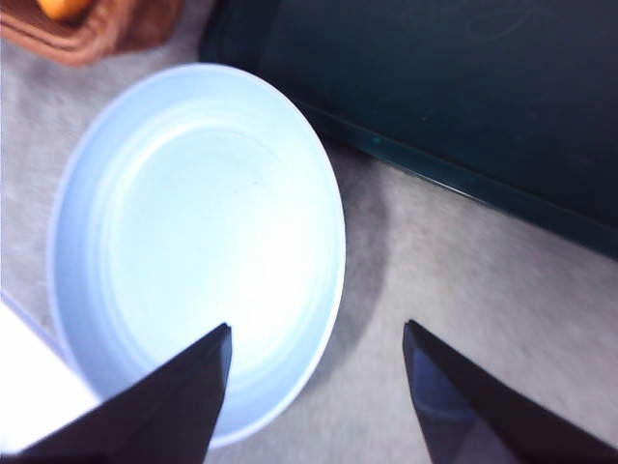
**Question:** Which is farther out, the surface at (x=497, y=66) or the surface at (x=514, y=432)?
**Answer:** The surface at (x=497, y=66)

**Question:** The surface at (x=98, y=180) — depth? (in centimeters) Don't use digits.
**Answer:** Twenty-seven centimetres

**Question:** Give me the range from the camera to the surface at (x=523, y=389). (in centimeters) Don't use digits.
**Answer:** Eighteen centimetres

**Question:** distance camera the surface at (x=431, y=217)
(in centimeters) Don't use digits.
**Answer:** Twenty centimetres

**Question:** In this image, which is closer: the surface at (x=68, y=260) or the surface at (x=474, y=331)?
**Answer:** The surface at (x=474, y=331)

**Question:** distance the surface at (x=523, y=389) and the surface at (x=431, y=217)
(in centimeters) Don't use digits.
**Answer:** Eight centimetres

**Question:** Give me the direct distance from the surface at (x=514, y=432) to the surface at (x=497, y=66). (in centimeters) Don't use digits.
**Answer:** Sixteen centimetres

